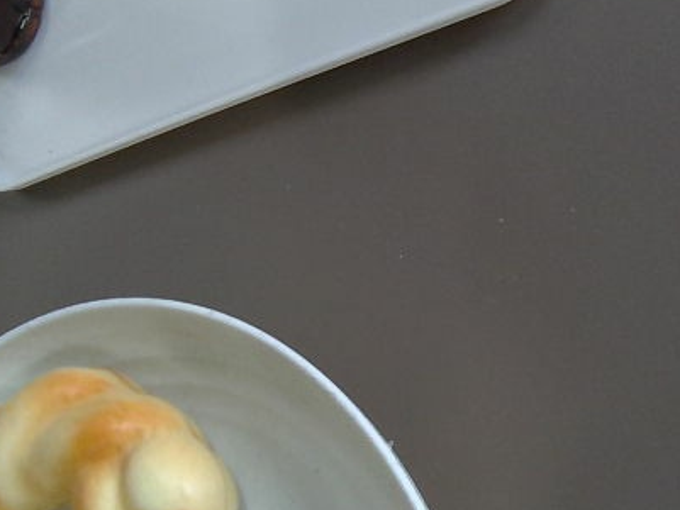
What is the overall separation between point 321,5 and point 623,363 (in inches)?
7.19

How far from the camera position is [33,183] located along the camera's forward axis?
38.5 centimetres

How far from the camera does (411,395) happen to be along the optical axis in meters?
0.302

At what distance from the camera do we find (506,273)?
0.287 m

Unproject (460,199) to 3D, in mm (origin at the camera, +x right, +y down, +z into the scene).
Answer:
(46, -21, 296)

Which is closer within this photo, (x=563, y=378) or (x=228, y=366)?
(x=228, y=366)

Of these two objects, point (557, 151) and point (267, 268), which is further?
point (267, 268)

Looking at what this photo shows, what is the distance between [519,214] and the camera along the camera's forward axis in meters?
0.285

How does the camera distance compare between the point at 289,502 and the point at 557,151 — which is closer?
the point at 289,502

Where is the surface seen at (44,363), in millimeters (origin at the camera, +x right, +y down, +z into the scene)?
(-76, 28, 210)

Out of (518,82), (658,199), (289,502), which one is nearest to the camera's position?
(289,502)

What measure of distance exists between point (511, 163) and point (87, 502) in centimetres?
18.6

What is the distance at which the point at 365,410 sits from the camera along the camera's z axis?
31.1 centimetres

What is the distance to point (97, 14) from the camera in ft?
1.234

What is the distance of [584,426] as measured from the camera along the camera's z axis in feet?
0.891

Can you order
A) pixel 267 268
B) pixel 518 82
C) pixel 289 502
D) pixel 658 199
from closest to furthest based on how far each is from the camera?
pixel 289 502, pixel 658 199, pixel 518 82, pixel 267 268

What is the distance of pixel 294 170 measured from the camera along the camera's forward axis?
0.329 metres

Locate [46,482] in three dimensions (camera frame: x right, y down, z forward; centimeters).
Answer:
(-6.8, 5.3, 18.8)

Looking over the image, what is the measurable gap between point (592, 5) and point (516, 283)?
0.102m

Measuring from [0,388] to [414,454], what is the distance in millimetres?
153

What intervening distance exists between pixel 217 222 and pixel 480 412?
140mm

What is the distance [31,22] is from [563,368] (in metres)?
0.286

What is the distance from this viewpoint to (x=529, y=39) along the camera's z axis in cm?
28.6
